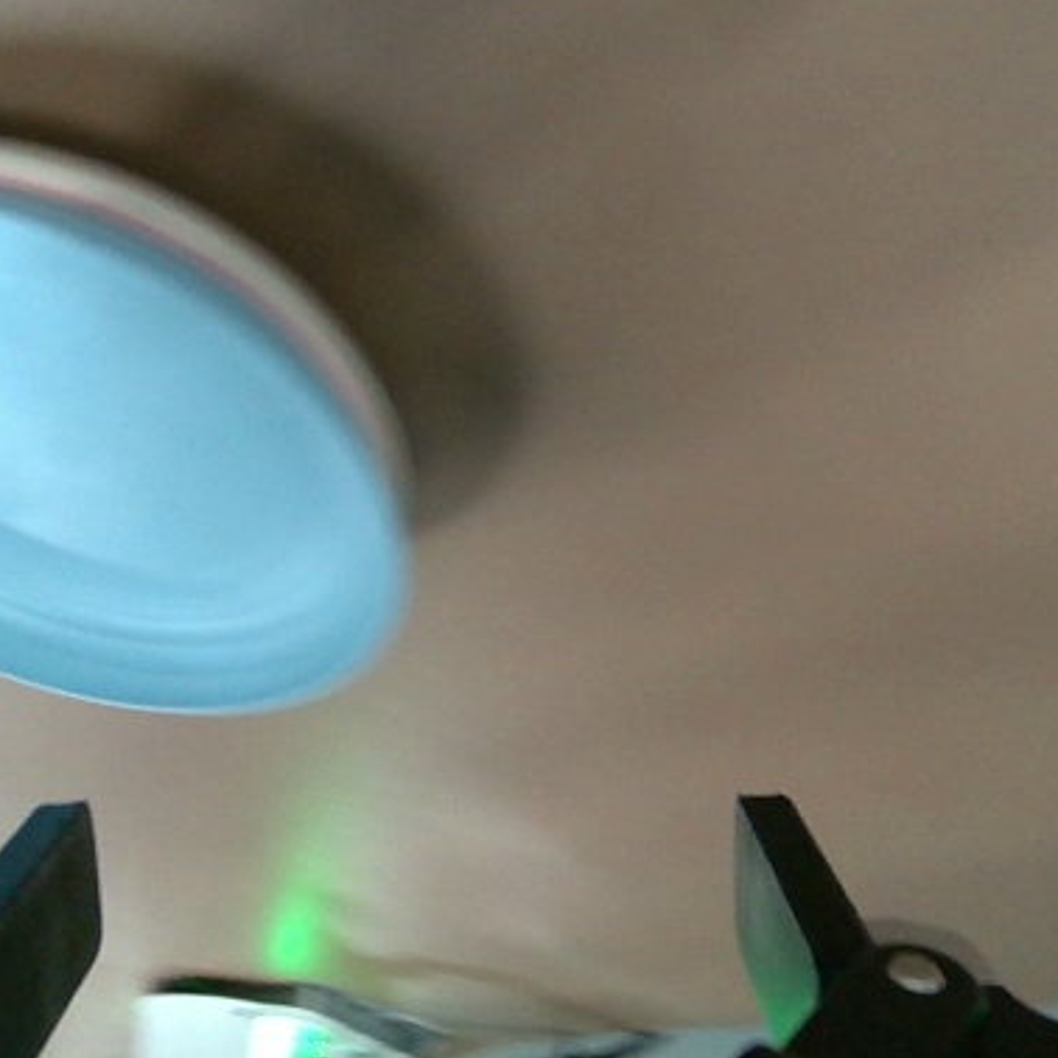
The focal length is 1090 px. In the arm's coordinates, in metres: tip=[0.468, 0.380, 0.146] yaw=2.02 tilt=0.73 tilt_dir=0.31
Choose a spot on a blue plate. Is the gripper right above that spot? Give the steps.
Blue plate: at (9, 440)
Spot straight below the gripper: (515, 229)
Gap right in the picture ≈ -0.138 m
Gap up in the picture ≈ -0.065 m
Picture right, in the arm's axes = (cos(yaw), sin(yaw)) = (cos(2.02), sin(2.02)) = (-0.434, 0.901)
Picture up, in the arm's axes = (-sin(yaw), cos(yaw)) = (-0.901, -0.434)
Move = gap right × picture right + gap up × picture up = -0.138 × (-0.434, 0.901) + (-0.065) × (-0.901, -0.434) = (0.118, -0.096) m
Goal = tip + move = (0.468, 0.380) + (0.118, -0.096) = (0.586, 0.284) m
Length of the move = √(0.118² + (-0.096)²) = 0.152 m
Lined up (within 0.02 m)? 0.152 ≥ 0.02, so no
